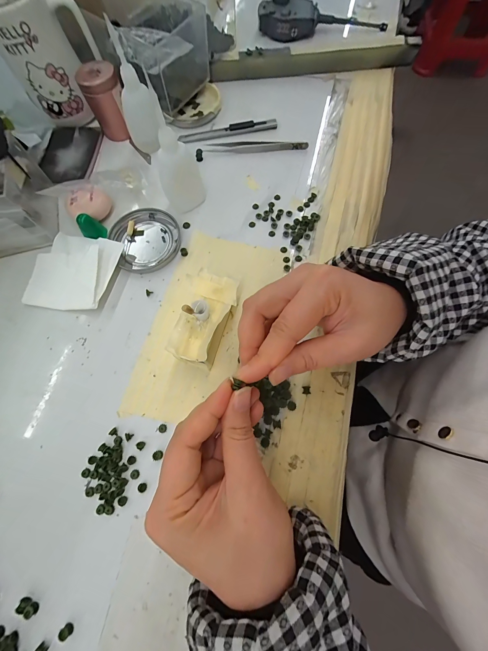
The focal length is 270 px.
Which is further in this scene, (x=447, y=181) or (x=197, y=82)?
(x=447, y=181)

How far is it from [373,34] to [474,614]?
65.1 centimetres

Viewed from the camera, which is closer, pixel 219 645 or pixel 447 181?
pixel 219 645

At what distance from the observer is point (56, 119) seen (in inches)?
13.66

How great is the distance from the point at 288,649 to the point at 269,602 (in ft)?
0.054

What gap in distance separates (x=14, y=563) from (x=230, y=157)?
447mm

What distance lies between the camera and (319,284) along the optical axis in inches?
6.21

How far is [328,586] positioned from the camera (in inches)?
5.13

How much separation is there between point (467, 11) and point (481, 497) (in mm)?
2465

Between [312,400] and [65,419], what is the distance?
8.77 inches

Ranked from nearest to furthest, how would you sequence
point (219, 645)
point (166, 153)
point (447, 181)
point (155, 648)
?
point (219, 645) < point (155, 648) < point (166, 153) < point (447, 181)

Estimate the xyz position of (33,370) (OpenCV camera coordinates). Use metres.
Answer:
(-0.204, 0.043, 0.258)

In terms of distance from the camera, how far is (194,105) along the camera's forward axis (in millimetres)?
368

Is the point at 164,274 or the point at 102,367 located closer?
the point at 102,367

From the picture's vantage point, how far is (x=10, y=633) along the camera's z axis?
0.191 metres

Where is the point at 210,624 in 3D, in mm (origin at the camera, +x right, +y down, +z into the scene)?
(-16, 146, 129)

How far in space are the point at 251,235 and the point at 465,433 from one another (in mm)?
255

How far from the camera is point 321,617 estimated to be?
0.122 metres

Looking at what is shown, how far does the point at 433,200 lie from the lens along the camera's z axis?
5.109 ft

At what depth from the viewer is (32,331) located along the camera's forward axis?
0.269 m

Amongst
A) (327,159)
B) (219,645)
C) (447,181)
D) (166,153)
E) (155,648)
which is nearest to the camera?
(219,645)

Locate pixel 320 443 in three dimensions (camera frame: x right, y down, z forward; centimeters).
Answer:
(6.4, 9.9, 22.2)

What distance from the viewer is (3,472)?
9.02 inches
